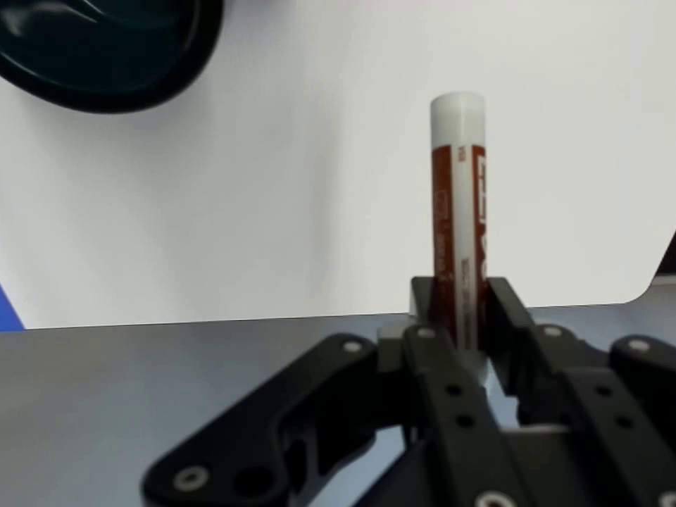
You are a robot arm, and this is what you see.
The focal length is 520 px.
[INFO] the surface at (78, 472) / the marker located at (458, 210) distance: 0.615m
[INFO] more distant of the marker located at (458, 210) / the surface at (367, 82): the surface at (367, 82)
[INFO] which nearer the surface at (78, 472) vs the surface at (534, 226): the surface at (534, 226)
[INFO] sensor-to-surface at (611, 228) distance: 0.365m
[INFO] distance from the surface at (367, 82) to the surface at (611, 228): 0.209m
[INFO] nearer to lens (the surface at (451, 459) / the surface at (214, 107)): the surface at (451, 459)
